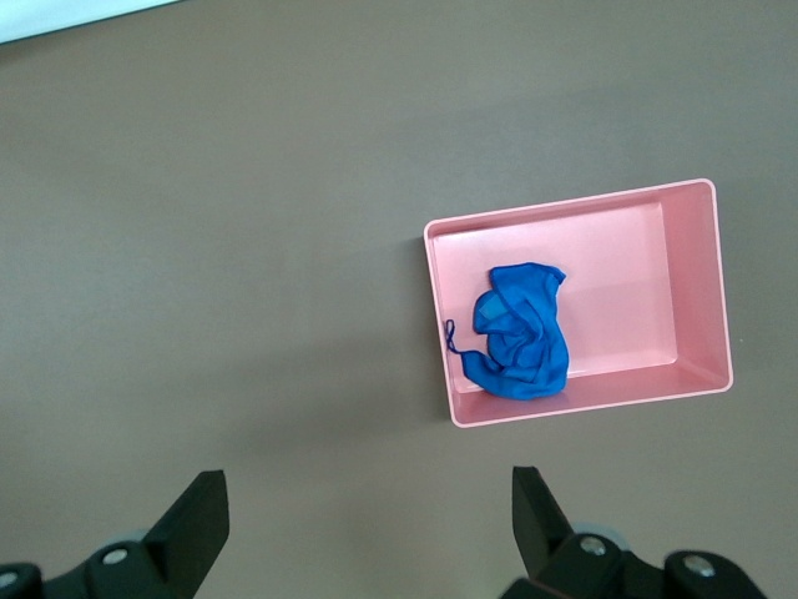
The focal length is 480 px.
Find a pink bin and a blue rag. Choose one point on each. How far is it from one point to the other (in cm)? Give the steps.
Pink bin: at (641, 302), depth ≈ 63.8 cm
Blue rag: at (525, 367), depth ≈ 60.3 cm
Offset in the image plane ≈ 18.3 cm
Depth offset = 63.8 − 60.3 = 3.5 cm
Total distance = √(offset in the image plane² + depth offset²) = √(18.3² + 3.5²) = 18.6 cm
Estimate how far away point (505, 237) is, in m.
0.640
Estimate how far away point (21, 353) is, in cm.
69.0
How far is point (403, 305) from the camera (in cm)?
65.5
